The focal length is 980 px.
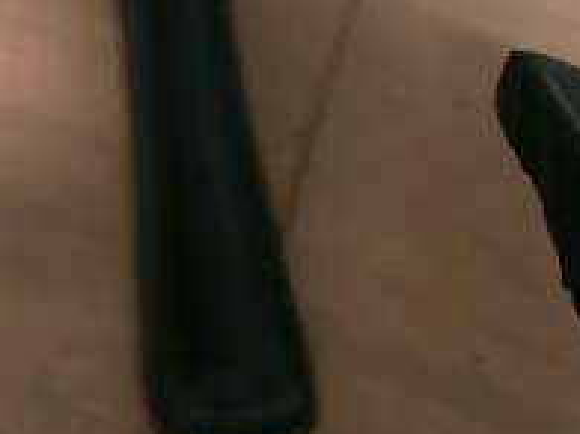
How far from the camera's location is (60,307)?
0.152 metres

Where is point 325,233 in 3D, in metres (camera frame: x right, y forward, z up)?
(0.005, 0.162, -0.003)

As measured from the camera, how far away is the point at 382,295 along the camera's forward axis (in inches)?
6.38

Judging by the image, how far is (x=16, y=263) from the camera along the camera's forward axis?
0.152 m

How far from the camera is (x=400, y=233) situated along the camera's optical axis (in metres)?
0.163

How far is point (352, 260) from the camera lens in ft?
0.532

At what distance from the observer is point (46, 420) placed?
0.491 ft

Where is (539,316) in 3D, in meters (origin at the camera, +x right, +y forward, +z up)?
(0.036, 0.163, -0.015)

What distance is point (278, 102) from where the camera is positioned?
16.3 cm

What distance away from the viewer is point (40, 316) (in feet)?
0.497

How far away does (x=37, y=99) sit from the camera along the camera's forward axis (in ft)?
0.507
